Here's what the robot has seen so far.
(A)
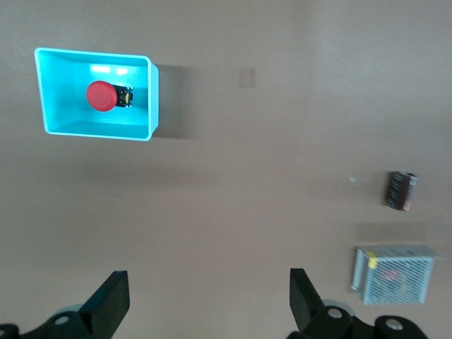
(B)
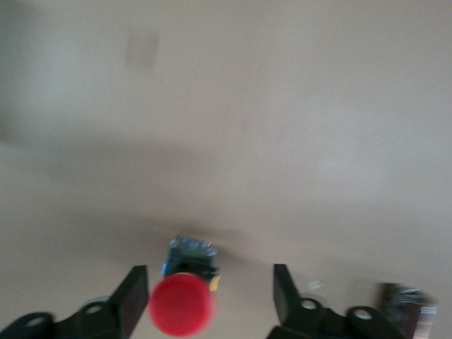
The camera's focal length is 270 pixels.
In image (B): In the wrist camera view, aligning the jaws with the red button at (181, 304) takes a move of 0.015 metres to the left and 0.009 metres down.
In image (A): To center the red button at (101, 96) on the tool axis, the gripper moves 0.152 metres to the left and 0.143 metres up.
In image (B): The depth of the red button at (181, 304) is 0.150 metres.
